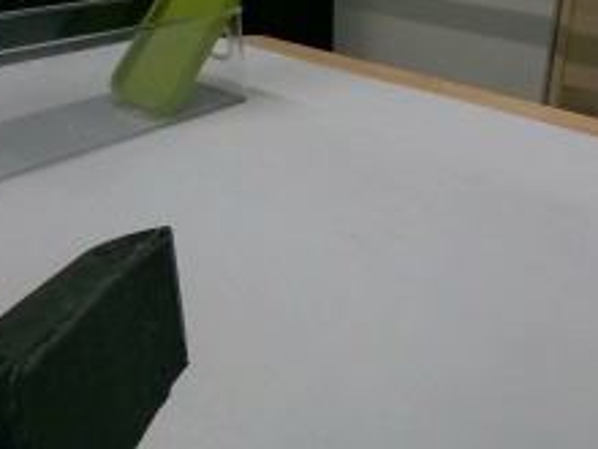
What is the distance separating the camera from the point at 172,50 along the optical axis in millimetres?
431

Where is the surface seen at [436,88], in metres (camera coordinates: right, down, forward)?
(0.136, -0.134, 0.568)

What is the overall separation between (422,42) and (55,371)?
1.73 m

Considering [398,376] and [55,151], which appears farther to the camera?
[55,151]

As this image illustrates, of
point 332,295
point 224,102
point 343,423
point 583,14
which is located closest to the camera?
point 343,423

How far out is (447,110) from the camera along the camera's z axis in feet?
1.51

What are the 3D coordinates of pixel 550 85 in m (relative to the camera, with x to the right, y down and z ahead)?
(0.652, -0.362, 1.446)

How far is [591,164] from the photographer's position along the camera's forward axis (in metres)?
0.36

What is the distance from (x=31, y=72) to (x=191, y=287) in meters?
0.18

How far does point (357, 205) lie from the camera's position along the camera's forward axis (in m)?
0.33

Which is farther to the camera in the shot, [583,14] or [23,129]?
[583,14]

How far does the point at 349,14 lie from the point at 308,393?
1.76m

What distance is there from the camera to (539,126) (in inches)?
16.63

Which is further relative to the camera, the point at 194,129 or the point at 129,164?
the point at 194,129

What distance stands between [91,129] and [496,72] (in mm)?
1348

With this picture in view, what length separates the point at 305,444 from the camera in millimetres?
197

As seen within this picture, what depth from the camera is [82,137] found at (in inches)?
16.16

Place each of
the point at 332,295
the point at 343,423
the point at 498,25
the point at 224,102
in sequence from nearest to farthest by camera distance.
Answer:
the point at 343,423
the point at 332,295
the point at 224,102
the point at 498,25

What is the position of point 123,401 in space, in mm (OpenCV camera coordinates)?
(-22, 23, 81)

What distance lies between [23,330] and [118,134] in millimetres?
375

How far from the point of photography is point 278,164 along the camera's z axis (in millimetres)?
386

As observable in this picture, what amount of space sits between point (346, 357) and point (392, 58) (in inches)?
65.08

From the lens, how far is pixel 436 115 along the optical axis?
0.45m
